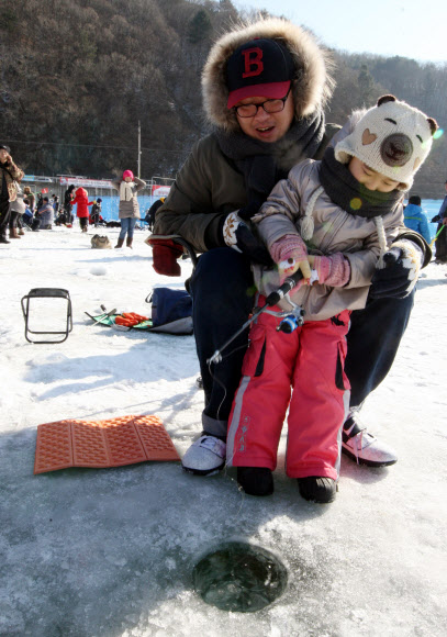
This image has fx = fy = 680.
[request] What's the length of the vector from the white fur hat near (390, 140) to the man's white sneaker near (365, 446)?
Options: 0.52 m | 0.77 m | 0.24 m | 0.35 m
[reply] 0.77 m
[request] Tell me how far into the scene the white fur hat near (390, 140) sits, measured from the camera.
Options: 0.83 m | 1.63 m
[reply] 1.63 m
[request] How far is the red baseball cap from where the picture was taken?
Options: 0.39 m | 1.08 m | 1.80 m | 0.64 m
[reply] 1.80 m
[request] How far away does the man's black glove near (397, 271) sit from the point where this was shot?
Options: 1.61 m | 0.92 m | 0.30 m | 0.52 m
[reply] 1.61 m
